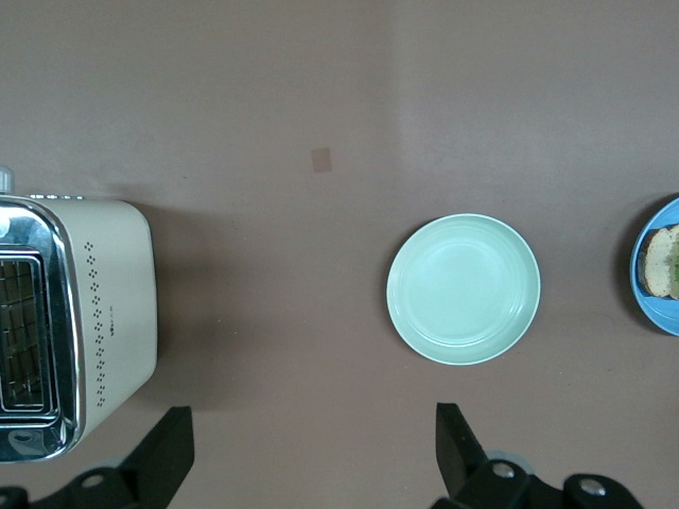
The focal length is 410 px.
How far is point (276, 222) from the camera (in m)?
0.54
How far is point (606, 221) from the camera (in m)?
0.54
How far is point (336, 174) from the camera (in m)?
0.53
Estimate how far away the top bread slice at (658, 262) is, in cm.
53.4
